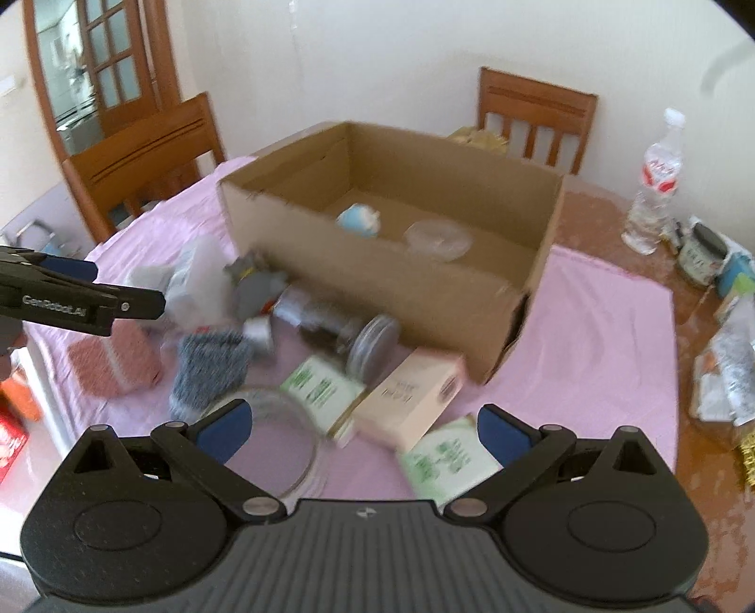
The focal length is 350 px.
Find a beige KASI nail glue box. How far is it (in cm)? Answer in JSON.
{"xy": [407, 403], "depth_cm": 21.7}
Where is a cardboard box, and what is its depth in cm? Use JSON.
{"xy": [452, 316], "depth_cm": 22.8}
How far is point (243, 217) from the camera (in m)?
0.301
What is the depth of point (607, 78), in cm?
67.2
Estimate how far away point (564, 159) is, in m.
0.913
